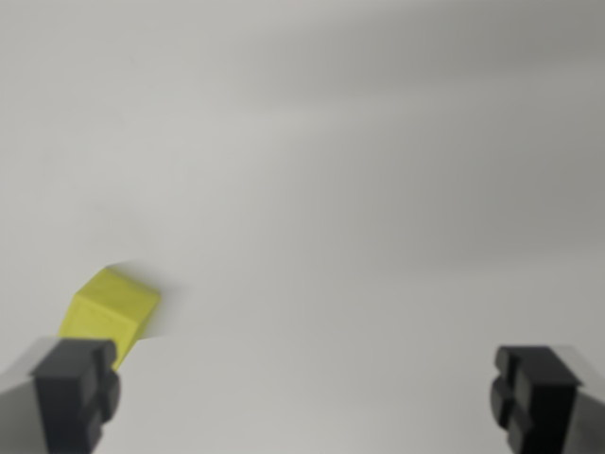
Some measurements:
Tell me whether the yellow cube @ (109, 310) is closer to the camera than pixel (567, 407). No
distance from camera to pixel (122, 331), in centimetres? 38.8 centimetres
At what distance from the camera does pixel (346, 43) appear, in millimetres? 365 millimetres
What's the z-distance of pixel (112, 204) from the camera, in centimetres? 40.9 centimetres
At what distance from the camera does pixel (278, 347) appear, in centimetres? 44.5 centimetres
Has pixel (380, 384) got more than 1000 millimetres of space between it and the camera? No
